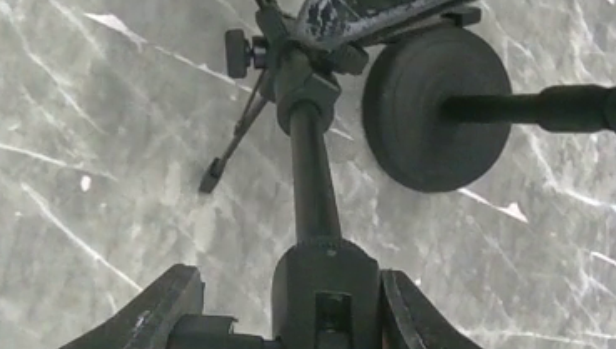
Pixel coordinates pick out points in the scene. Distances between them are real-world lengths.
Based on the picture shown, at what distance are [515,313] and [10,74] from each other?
374 mm

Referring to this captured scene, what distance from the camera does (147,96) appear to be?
40.7 cm

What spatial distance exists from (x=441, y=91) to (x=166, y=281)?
35.5cm

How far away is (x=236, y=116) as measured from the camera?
0.429 meters

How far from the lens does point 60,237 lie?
394 millimetres

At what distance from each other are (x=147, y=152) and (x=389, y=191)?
160 mm

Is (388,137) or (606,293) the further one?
(606,293)

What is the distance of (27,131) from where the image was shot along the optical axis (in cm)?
38.3

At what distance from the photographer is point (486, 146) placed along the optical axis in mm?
485

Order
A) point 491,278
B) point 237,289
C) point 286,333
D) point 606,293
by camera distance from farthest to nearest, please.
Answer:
point 606,293 > point 491,278 > point 237,289 > point 286,333

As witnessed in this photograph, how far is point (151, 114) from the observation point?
1.341 ft

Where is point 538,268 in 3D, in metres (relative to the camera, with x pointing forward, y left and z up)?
(0.533, -0.171, -0.069)

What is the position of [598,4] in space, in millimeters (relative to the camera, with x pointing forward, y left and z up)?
(535, -215, 126)

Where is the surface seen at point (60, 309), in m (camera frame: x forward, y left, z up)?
(0.396, 0.136, -0.074)

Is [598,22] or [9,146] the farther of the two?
[598,22]

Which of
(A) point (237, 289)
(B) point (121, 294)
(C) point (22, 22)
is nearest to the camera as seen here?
(C) point (22, 22)

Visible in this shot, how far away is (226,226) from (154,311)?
1.039 ft

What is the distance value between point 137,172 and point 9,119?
0.072 meters

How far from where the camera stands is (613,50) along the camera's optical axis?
0.546 m

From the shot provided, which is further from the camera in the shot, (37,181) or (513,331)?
(513,331)

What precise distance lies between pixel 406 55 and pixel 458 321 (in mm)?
190

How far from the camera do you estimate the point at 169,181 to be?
416 millimetres

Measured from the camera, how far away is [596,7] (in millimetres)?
535
